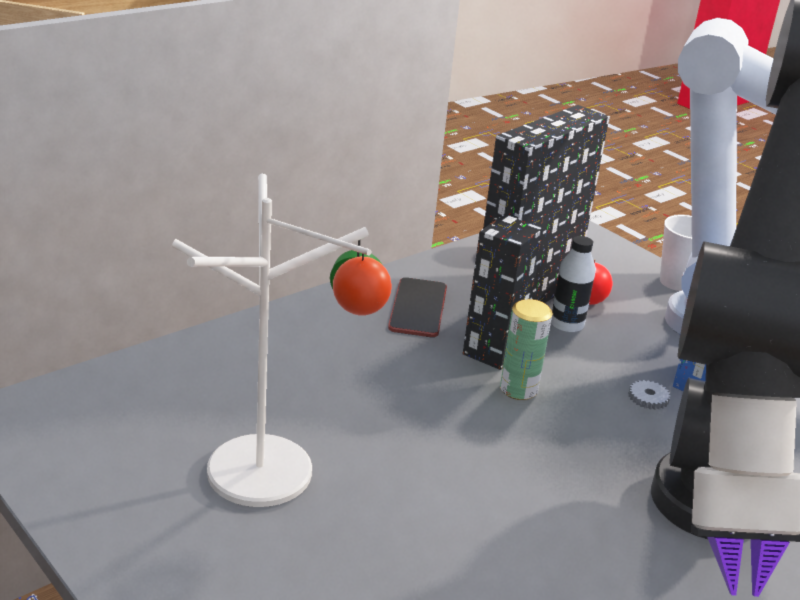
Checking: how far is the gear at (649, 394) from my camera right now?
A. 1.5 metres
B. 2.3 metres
A.
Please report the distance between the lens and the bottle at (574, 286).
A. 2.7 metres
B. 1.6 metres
B.
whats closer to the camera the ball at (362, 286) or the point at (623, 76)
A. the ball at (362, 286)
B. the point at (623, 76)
A.
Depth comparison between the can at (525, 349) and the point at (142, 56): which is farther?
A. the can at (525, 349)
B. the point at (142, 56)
B.
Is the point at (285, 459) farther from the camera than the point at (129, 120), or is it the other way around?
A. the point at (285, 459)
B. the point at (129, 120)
B.
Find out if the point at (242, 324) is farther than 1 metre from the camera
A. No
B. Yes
B.
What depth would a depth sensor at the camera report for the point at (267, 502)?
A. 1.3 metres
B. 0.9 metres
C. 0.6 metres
A.
